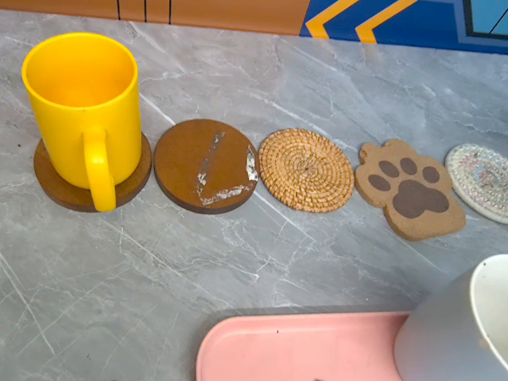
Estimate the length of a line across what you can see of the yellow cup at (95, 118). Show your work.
Actual span ≈ 7.6 cm
Edges: (42, 137), (139, 104)
Apparent span = √((139 − 42)² + (137 − 104)²) = 102 px
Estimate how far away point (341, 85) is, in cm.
47.5
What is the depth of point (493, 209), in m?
0.382
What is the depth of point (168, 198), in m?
0.341
